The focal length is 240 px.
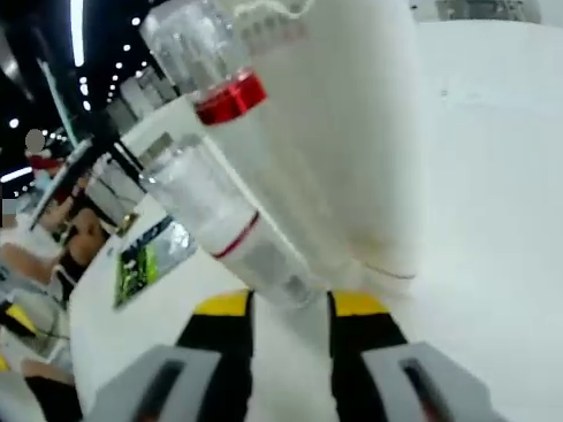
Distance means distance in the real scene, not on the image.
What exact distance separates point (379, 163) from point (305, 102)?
1.04 inches

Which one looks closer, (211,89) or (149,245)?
(211,89)

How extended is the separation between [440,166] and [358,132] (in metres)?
0.153

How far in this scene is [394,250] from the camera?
0.286 ft

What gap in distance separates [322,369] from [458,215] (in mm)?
130

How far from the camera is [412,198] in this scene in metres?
0.069

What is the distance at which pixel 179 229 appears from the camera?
0.960 feet

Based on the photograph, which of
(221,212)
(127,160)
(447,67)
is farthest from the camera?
(127,160)

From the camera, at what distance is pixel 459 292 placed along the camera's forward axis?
10.2 cm

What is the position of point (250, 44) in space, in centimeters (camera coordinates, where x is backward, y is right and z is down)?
(-5.6, -0.9, -4.7)

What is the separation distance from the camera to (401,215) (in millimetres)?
73

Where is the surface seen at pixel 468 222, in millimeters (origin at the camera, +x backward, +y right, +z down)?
(-124, 121, 11)

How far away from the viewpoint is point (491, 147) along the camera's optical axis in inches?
5.60

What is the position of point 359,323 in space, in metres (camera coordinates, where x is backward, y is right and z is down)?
(-0.083, 0.029, 0.045)

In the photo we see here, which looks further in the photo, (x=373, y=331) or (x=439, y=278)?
(x=439, y=278)

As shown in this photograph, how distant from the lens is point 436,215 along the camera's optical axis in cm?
14.0

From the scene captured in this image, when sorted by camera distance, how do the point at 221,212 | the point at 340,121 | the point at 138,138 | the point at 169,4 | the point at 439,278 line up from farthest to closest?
the point at 169,4 → the point at 138,138 → the point at 439,278 → the point at 221,212 → the point at 340,121

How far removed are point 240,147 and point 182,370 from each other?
82 mm

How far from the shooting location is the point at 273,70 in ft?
0.194

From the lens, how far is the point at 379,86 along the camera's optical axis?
0.045 meters

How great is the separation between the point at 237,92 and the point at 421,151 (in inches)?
2.55

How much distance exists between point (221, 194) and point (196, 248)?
0.590ft

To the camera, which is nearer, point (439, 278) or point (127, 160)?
point (439, 278)
